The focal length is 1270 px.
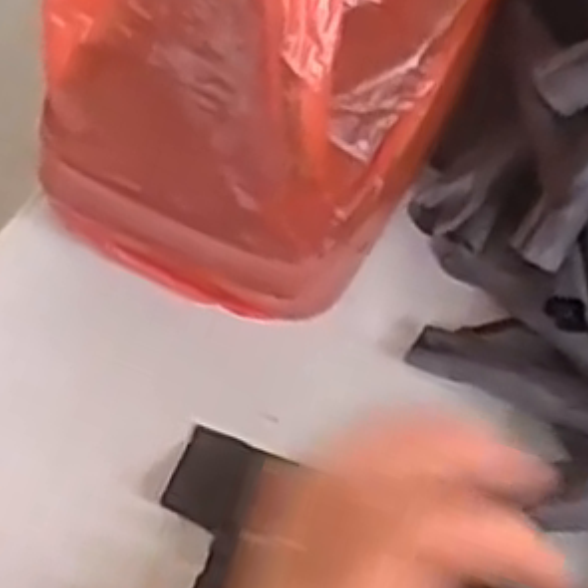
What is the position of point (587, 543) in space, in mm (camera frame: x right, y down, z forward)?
(153, 129, 687)

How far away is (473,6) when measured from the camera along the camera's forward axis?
71.6 cm

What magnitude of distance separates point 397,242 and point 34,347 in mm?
225

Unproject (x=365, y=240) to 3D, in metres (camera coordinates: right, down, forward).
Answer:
(0.039, -0.030, 0.701)

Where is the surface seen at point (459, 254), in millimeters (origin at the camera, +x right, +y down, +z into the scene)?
(100, -24, 771)

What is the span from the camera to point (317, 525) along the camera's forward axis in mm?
365

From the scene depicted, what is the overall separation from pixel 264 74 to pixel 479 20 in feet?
0.561

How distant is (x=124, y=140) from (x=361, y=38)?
14.3 centimetres

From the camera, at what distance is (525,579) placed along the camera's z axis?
14.15 inches

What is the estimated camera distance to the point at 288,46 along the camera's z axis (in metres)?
0.593

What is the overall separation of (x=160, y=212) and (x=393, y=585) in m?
0.388

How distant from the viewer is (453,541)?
35.3cm

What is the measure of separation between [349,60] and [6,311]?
0.249m

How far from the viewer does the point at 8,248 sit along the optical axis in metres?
0.769

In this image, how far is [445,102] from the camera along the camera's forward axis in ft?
2.410

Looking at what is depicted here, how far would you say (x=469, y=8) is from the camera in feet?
2.342

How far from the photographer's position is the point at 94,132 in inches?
27.46

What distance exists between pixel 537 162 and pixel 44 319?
300mm
